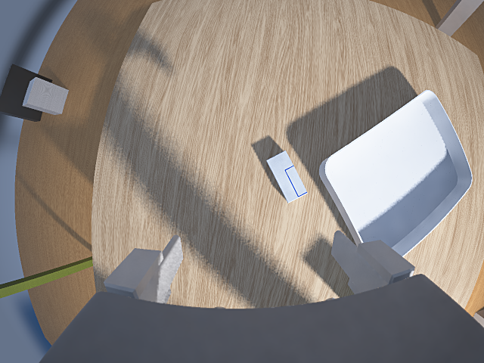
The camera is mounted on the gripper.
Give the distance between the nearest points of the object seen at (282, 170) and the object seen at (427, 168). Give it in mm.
30 mm
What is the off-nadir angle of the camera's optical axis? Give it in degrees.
11 degrees
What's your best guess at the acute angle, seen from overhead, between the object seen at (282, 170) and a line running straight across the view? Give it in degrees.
63 degrees
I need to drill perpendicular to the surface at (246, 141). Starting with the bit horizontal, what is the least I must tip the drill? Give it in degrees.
90 degrees
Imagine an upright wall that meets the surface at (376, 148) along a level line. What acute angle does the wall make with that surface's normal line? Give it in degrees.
0 degrees
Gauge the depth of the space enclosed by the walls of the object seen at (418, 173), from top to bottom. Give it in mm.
41 mm
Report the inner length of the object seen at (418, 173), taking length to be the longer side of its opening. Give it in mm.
259 mm
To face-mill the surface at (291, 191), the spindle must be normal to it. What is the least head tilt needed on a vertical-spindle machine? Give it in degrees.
0 degrees
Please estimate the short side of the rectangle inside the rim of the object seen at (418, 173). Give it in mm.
185 mm
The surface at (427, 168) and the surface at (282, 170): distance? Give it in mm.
268 mm
